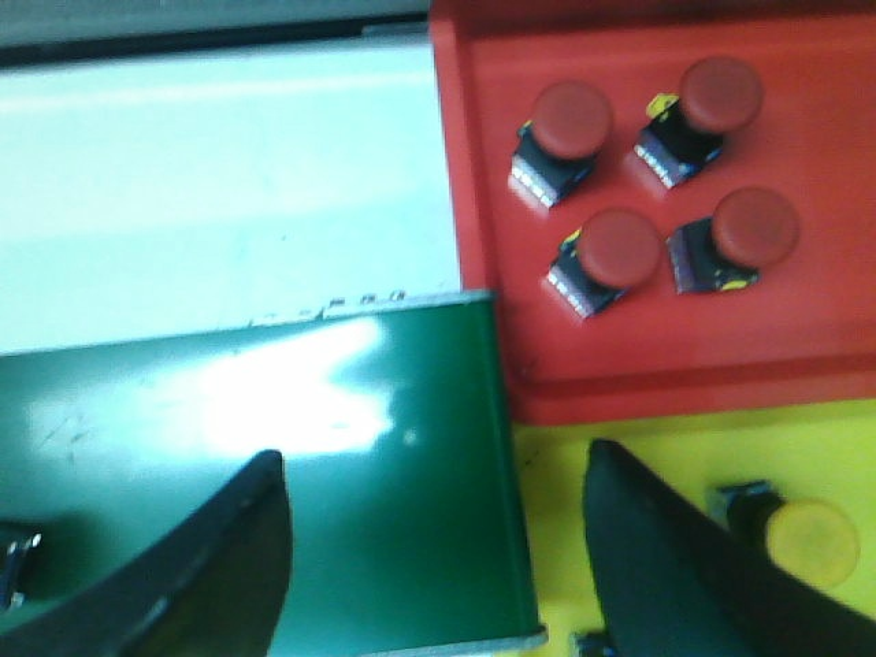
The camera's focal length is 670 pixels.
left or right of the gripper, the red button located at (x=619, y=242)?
Right.

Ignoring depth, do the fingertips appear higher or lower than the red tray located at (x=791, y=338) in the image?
The fingertips are lower in the image.

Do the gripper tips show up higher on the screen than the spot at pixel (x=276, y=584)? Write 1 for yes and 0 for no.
1.

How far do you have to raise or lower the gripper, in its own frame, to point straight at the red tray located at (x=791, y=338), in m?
The gripper's vertical error to the red tray located at (x=791, y=338), expressed in its own frame, is 0.071 m down.

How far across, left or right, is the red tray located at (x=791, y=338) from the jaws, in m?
For the red tray located at (x=791, y=338): 0.188 m to the right.

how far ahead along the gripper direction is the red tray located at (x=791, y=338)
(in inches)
Around 9.5 in forward.

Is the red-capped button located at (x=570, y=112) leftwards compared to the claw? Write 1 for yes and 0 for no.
0

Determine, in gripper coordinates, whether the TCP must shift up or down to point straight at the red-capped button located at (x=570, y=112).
In the gripper's frame, pointing straight at the red-capped button located at (x=570, y=112) requires the gripper to move up.

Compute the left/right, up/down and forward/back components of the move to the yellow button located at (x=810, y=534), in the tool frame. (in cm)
In the tool frame, the offset from the fingertips to the yellow button located at (x=810, y=534) is 15.2 cm to the right, 11.4 cm down and 13.5 cm forward.

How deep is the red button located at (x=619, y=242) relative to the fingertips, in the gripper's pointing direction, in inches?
About 7.6 in along the axis.

